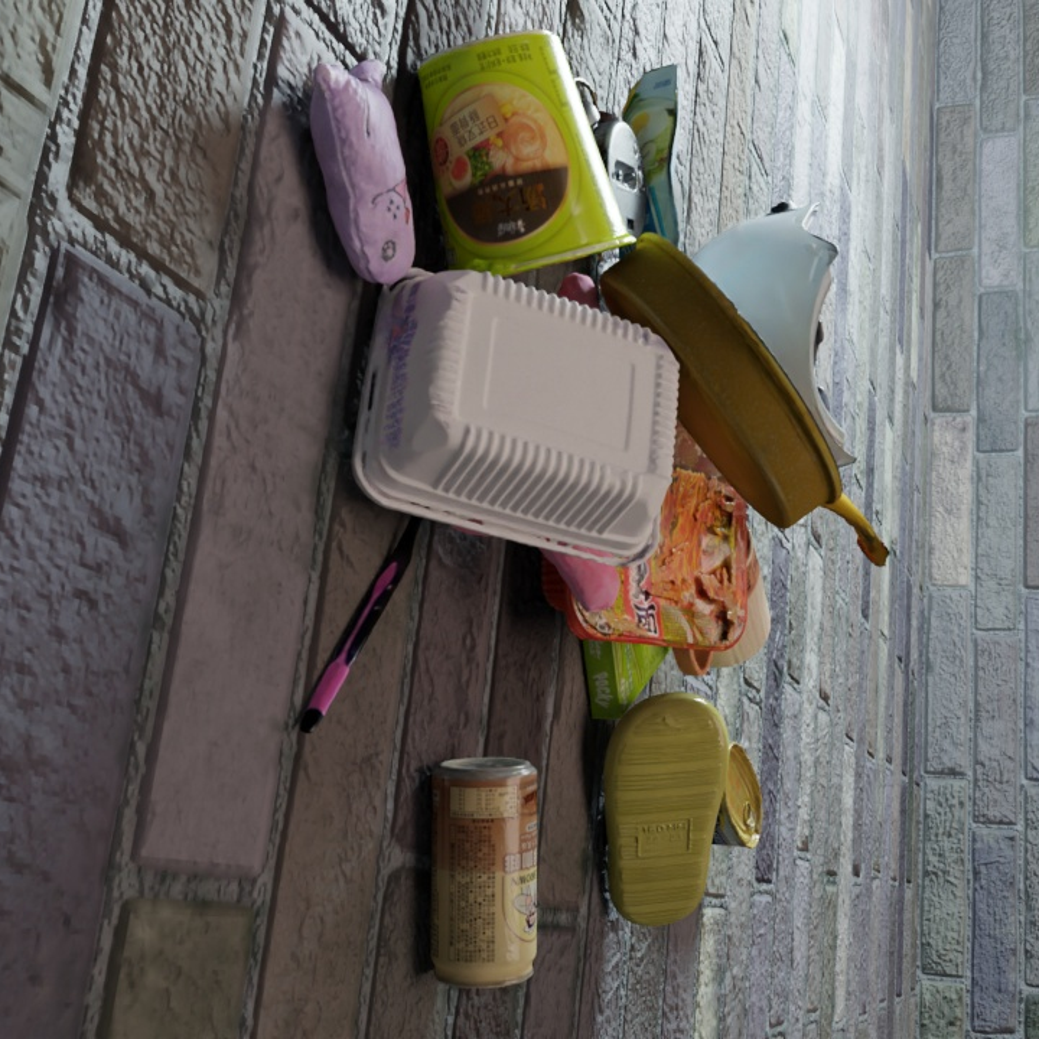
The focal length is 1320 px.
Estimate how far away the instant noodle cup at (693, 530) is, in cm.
90.6
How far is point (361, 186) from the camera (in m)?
0.624
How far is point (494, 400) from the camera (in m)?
0.656
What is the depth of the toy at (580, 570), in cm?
76.7
